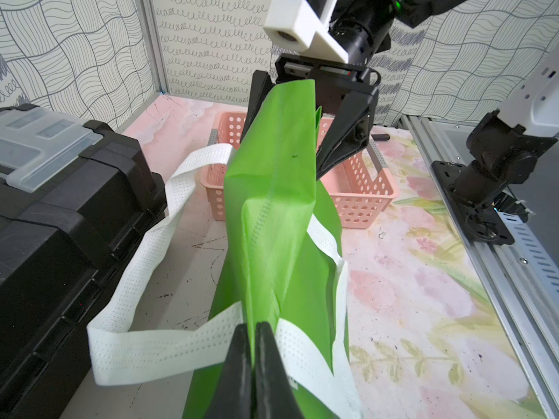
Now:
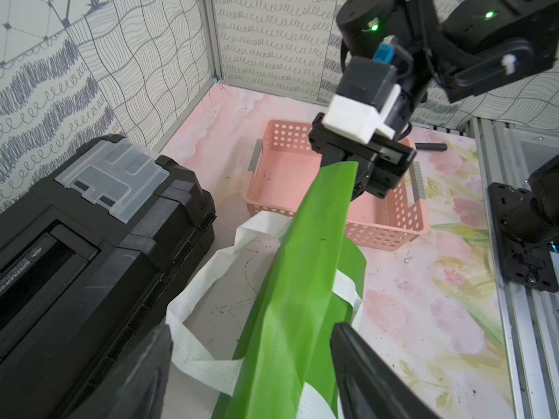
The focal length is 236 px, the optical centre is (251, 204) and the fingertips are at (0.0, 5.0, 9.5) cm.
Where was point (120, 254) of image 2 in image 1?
[19, 230]
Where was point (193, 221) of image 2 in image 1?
[139, 201]
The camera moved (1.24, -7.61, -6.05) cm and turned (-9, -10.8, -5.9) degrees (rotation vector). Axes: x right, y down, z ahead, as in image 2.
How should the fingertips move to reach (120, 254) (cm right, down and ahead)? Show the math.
In image 1: (19, 230)
Lens distortion: small
Without the rotation = (19, 230) rotated by (9, 10.8, 5.9) degrees = (94, 173)
Disparity in y = 173 - 254 = -81 px
Pixels from centre = 173 - 204 = -31 px
Depth = (focal length * move down - pixels from centre * move ahead) / disparity = (236 * (-7.61) - (-31) * (-6.05)) / (-81) = (-1795.96 - 187.55) / (-81) = -1983.51 / (-81) = 24.5 cm
Right of the camera ≈ -13.6 cm
Down from the camera ≈ 4.9 cm
From the fingertips = (right, down, depth) - fingertips = (-13.6, 4.9, 24.5) - (0.0, 5.0, 9.5) = (-13.6, -0.1, 15.0) cm
Between the fingers? no
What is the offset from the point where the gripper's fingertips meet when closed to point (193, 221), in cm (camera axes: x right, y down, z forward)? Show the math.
In image 1: (139, 201)
Lens distortion: small
Without the rotation = (139, 201) rotated by (9, 10.8, 5.9) degrees = (191, 156)
Disparity in y = 156 - 221 = -65 px
Pixels from centre = 156 - 204 = -48 px
Depth = (focal length * move down - pixels from centre * move ahead) / disparity = (236 * (-7.61) - (-48) * (-6.05)) / (-65) = (-1795.96 - 290.4) / (-65) = -2086.36 / (-65) = 32.1 cm
Right of the camera = (x - centre x) * depth / focal length = (193 - 251) * 32.1 / 236 = -7.9 cm
Down from the camera = (y - centre y) * depth / focal length = (221 - 204) * 32.1 / 236 = 2.3 cm
From the fingertips = (right, down, depth) - fingertips = (-7.9, 2.3, 32.1) - (0.0, 5.0, 9.5) = (-7.9, -2.7, 22.6) cm
Between the fingers? no
